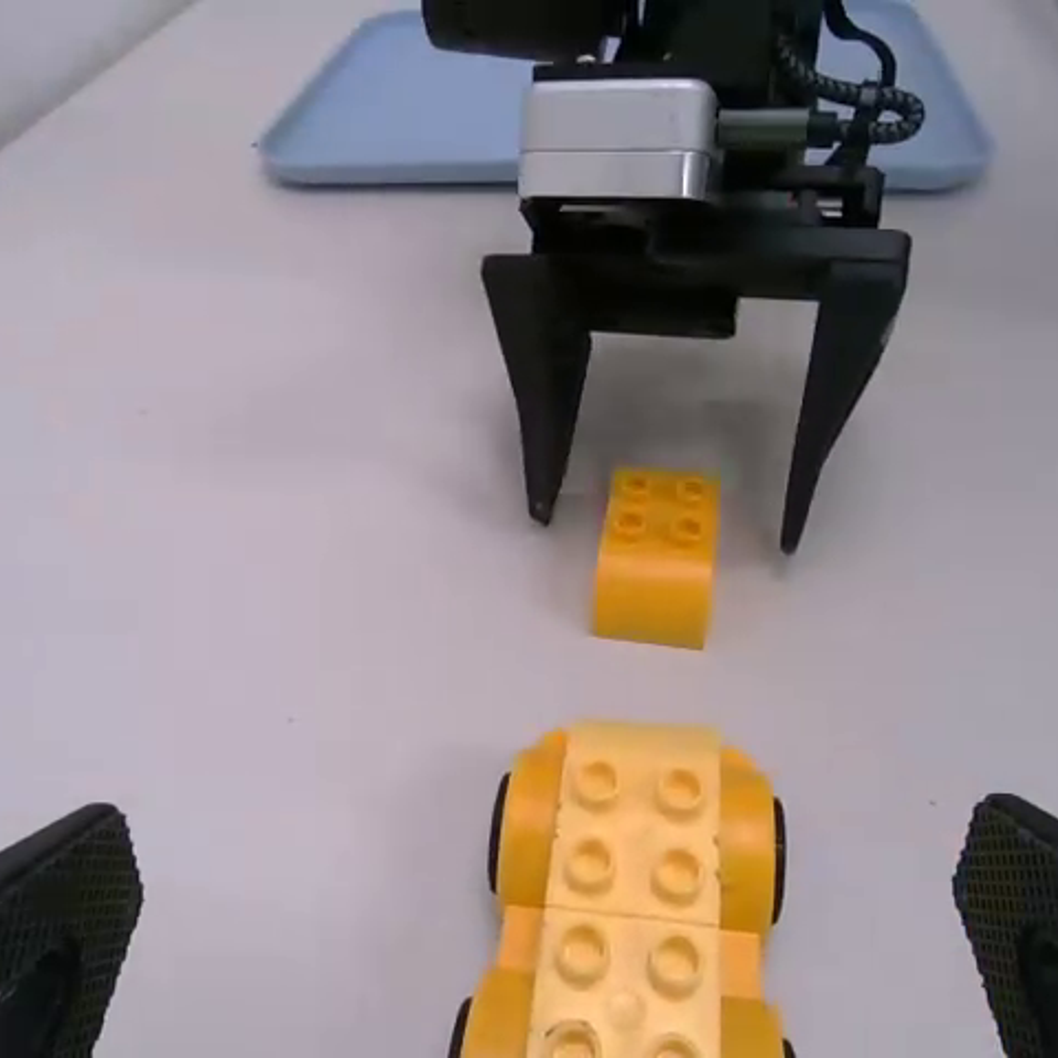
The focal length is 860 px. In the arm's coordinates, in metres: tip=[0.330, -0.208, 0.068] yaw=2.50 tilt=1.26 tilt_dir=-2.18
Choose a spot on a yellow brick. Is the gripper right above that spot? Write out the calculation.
Yellow brick: pixel (627, 986)
Spot straight below the gripper: (592, 1036)
Offset right in the image ≈ 0.006 m
Offset up in the image ≈ 0.007 m
Image right, in the arm's axes = (cos(yaw), sin(yaw)) = (cos(2.50), sin(2.50)) = (-0.801, 0.598)
Image up, in the arm's axes = (-sin(yaw), cos(yaw)) = (-0.598, -0.801)
Move = offset right · image right + offset up · image up = 0.006 · (-0.801, 0.598) + 0.007 · (-0.598, -0.801) = (-0.009, -0.002) m
Target = tip + move = (0.330, -0.208) + (-0.009, -0.002) = (0.321, -0.210) m
Length of the move = √((-0.009)² + (-0.002)²) = 0.009 m
Lined up (within 0.02 m)? 0.009 < 0.02, so yes
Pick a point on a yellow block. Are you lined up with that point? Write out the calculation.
Yellow block: pixel (662, 516)
Spot straight below the gripper: (592, 1036)
Offset right in the image ≈ 0.025 m
Offset up in the image ≈ 0.137 m
Image right, in the arm's axes = (cos(yaw), sin(yaw)) = (cos(2.50), sin(2.50)) = (-0.801, 0.598)
Image up, in the arm's axes = (-sin(yaw), cos(yaw)) = (-0.598, -0.801)
Move = offset right · image right + offset up · image up = 0.025 · (-0.801, 0.598) + 0.137 · (-0.598, -0.801) = (-0.102, -0.095) m
Target = tip + move = (0.330, -0.208) + (-0.102, -0.095) = (0.228, -0.303) m
Length of the move = √((-0.102)² + (-0.095)²) = 0.139 m
Lined up (within 0.02 m)? 0.139 ≥ 0.02, so no
